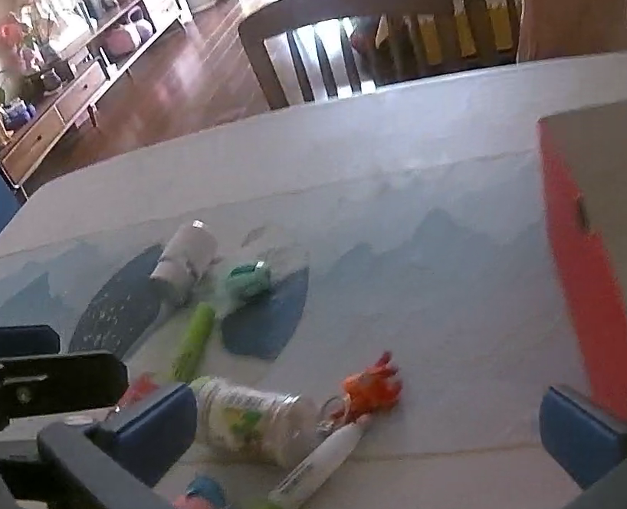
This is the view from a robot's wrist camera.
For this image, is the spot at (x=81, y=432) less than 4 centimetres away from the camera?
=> No
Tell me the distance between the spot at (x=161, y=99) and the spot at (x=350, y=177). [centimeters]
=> Approx. 304.8 centimetres
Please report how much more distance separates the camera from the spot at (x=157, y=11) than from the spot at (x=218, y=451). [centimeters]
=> Approx. 358.0 centimetres
